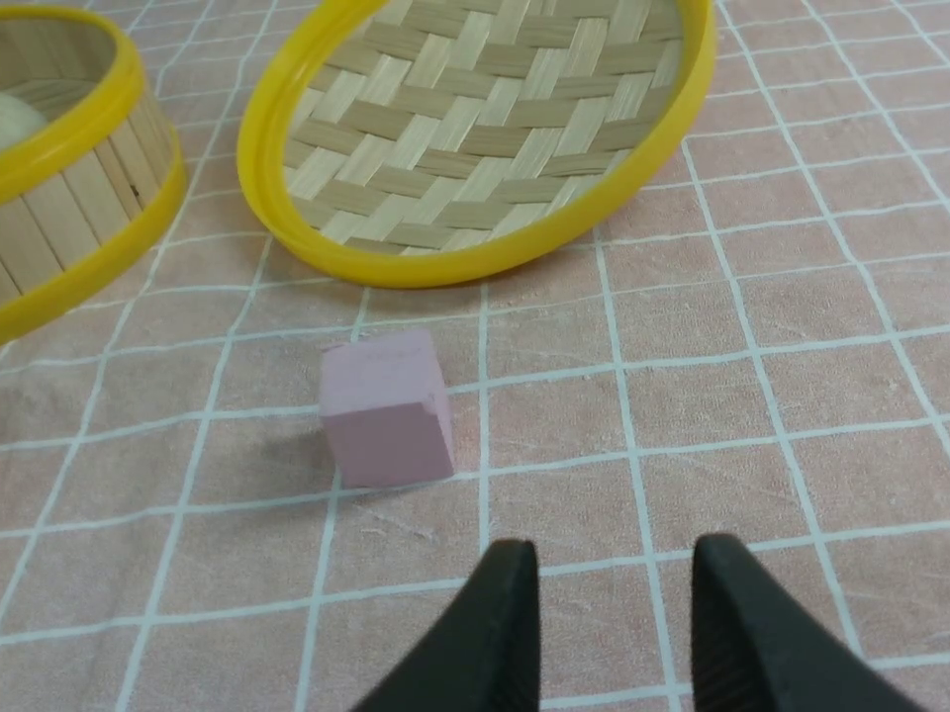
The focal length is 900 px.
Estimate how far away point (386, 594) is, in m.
0.260
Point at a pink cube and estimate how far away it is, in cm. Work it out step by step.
Position in the image: (381, 397)
Opposite edges: (371, 339), (399, 484)
Apparent size = √((399 − 371)² + (484 − 339)²) = 148 px
True size ≈ 4.7 cm
Distance from the camera = focal length × true size / apparent size = 900 × 4.7 / 148 = 28.6 cm
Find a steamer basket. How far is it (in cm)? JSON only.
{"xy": [464, 122], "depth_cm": 42.7}
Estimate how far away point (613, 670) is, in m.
0.236
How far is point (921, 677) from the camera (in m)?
0.226
